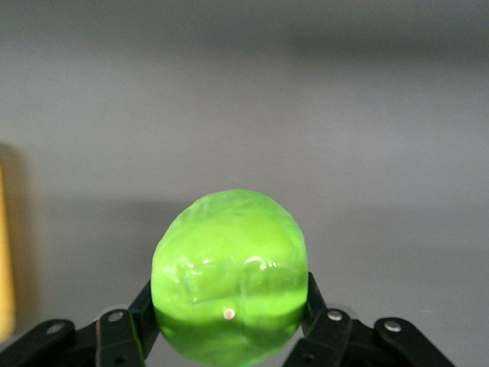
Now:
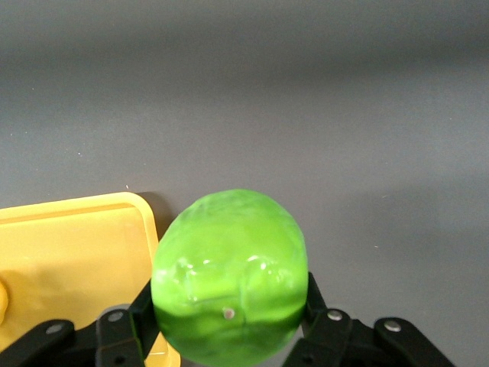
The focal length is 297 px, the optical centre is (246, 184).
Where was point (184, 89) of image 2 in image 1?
[52, 43]
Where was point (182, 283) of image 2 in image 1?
moved
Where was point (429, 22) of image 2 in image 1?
[299, 18]
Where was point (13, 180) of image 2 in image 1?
out of view
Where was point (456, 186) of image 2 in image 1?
[307, 181]
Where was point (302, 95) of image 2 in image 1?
[170, 69]
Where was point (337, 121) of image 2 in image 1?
[202, 100]
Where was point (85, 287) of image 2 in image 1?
out of view
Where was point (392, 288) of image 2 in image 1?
hidden
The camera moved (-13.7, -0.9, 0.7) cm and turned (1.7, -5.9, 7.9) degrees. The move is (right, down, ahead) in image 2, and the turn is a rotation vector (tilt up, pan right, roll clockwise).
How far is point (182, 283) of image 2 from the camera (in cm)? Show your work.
Same point in image 1: it moved, so can't triangulate
Depth by eye ≈ 11.1 cm
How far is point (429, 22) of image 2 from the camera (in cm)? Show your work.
Same point in image 1: (299, 18)
Lens distortion: small
Corrected for the turn = (299, 18) rotated by (-1.7, 5.9, -7.9) degrees = (307, 18)
Disparity in x = 307 − 429 = -122 px
Pixels from centre = 307 − 246 = 61 px
Depth = (focal length × move right − pixels from centre × move ahead) ÷ disparity = (297 × (-13.7) − 61 × 0.7) ÷ (-122) = (-4068.9 − 42.7) ÷ (-122) = -4111.6 ÷ (-122) = 33.7 cm
